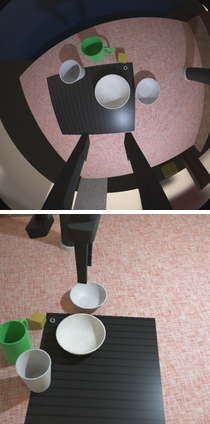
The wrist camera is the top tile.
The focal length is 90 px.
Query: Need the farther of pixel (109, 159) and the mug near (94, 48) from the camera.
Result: pixel (109, 159)
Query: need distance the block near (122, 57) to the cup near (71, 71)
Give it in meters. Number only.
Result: 0.231
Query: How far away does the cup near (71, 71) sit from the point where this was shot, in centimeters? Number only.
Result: 35.7
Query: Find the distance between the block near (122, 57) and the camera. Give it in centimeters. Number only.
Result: 31.7
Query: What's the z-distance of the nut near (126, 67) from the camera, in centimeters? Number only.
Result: 35.5
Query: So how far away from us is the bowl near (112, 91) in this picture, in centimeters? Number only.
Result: 39.8
